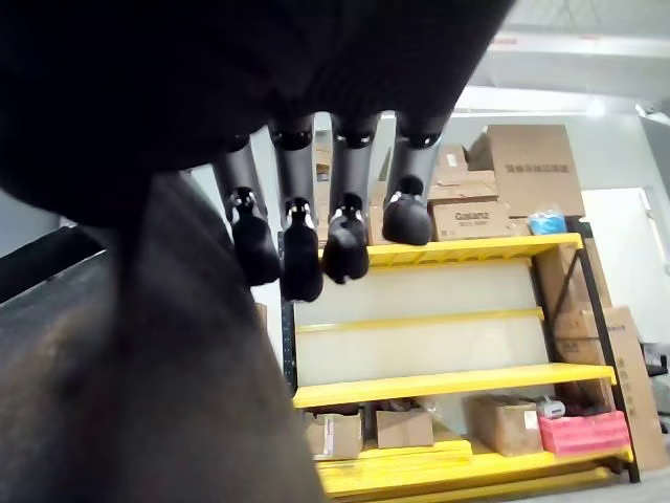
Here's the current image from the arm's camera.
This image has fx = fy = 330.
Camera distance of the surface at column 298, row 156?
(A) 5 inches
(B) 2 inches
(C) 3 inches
(A) 5 inches
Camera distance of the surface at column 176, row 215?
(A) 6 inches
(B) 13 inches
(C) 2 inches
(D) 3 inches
(D) 3 inches
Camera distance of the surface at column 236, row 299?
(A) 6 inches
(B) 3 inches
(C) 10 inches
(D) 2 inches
(B) 3 inches
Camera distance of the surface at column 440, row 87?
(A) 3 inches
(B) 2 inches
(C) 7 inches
(A) 3 inches
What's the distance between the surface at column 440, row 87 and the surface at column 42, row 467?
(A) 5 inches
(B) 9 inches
(A) 5 inches
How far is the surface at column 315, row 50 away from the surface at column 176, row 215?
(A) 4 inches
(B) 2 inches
(B) 2 inches
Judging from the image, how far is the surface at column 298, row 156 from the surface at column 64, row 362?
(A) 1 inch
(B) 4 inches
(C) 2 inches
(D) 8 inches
(B) 4 inches
